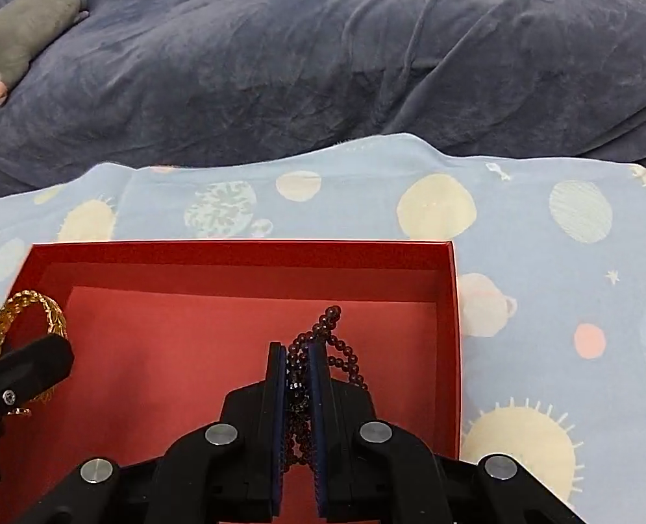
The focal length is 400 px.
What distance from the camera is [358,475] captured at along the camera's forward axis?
0.226 feet

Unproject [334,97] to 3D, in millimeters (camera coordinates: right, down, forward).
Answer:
(21, -271, 626)

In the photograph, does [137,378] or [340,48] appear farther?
[340,48]

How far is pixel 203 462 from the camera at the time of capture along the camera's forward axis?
65 millimetres

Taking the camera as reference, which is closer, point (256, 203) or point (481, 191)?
point (481, 191)

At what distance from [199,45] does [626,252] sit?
658 mm

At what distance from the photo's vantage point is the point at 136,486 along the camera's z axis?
0.064 metres

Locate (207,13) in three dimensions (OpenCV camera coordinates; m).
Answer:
(-0.202, -0.449, 0.603)

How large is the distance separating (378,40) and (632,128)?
510mm

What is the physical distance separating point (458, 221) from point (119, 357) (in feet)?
0.680

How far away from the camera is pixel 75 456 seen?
172mm

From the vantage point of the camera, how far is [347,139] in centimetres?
70.2

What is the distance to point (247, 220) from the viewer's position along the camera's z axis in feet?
0.810

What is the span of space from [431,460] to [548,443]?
12.2cm

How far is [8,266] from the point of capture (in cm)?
26.8

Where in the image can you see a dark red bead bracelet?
(328,323)

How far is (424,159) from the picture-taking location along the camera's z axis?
246 millimetres

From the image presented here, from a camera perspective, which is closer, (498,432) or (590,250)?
(498,432)
